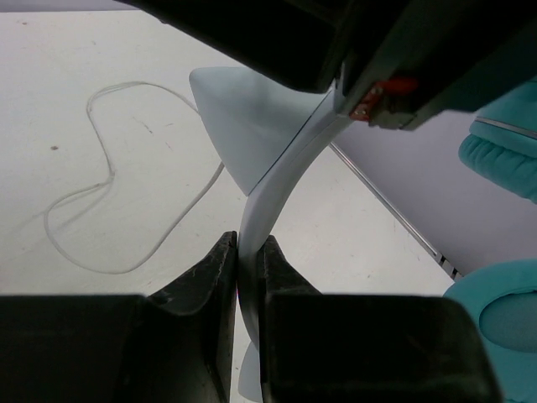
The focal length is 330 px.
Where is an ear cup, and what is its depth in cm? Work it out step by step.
Position in the image: (512, 170)
Edges: (494, 182), (510, 149)
Apparent size = √((510 − 494)² + (182 − 149)²) = 37 px
Actual size ≈ 1.3 cm
Distance = focal length × actual size ÷ apparent size = 330 × 1.3 ÷ 37 = 11.6 cm
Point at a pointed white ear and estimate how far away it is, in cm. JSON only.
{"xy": [252, 117], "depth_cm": 11.3}
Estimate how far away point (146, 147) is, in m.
0.408
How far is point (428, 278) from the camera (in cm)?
52.3
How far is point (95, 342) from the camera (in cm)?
3.2
